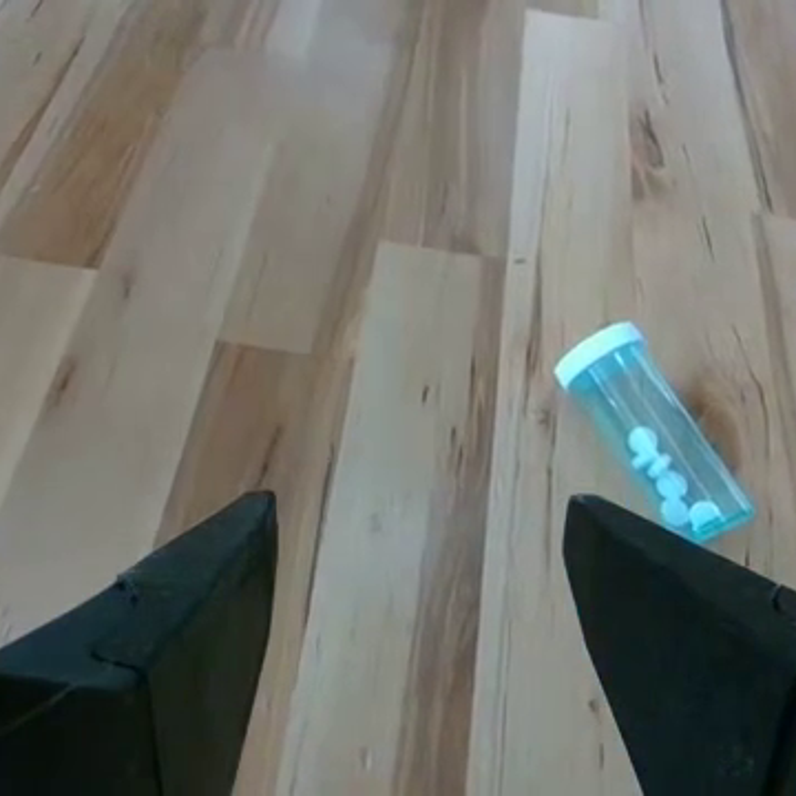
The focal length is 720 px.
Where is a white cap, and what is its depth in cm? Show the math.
Position in the image: (618, 334)
Edge pixels: (555, 376), (636, 326)
Apparent size = sqrt((636 - 555)**2 + (376 - 326)**2) = 95 px
True size ~ 2.6 cm
Distance = focal length * true size / apparent size = 720 * 2.6 / 95 = 19.7 cm
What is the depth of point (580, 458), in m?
0.21
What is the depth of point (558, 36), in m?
0.30
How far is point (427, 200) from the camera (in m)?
0.25
